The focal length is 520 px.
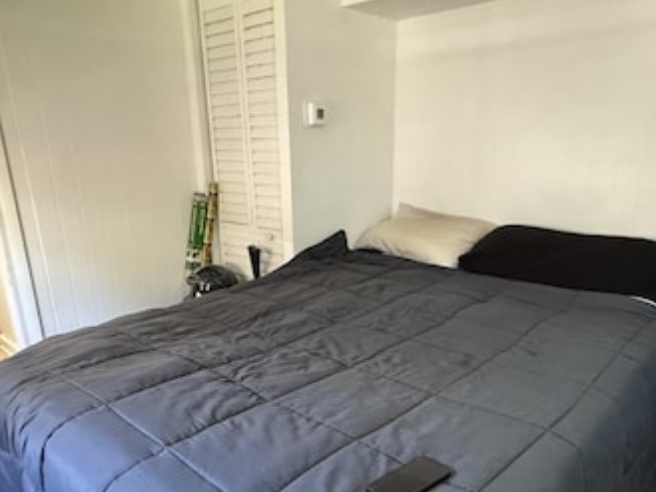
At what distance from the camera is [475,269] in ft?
7.55

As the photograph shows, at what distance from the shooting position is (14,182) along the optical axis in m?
2.50

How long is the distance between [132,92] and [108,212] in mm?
625

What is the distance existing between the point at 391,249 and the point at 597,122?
1.06 m

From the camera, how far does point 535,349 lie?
1.44 m

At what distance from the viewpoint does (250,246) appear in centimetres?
291

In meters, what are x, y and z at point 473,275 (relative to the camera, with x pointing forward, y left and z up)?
(2.26, -0.65, -0.15)

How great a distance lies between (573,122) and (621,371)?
1357 millimetres

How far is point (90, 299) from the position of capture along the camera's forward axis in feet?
9.16

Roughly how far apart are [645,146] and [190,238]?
237cm

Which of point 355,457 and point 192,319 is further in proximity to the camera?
point 192,319

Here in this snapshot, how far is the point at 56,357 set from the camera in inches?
56.6

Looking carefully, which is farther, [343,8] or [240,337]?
[343,8]

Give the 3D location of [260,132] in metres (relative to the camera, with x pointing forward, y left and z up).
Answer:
(2.73, 0.33, 0.54)

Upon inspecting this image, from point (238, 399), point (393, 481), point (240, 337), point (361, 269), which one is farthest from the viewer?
point (361, 269)

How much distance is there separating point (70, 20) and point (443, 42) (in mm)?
1784

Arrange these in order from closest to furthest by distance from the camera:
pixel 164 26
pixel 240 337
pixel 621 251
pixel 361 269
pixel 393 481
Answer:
1. pixel 393 481
2. pixel 240 337
3. pixel 621 251
4. pixel 361 269
5. pixel 164 26

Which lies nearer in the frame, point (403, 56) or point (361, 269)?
point (361, 269)

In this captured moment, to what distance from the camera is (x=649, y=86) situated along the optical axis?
2.10m

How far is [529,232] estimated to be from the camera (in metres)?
2.33

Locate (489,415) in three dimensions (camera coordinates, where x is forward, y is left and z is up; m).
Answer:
(1.08, -0.36, -0.38)

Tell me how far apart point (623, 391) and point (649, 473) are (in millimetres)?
420

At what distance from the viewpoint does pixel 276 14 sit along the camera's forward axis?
253cm
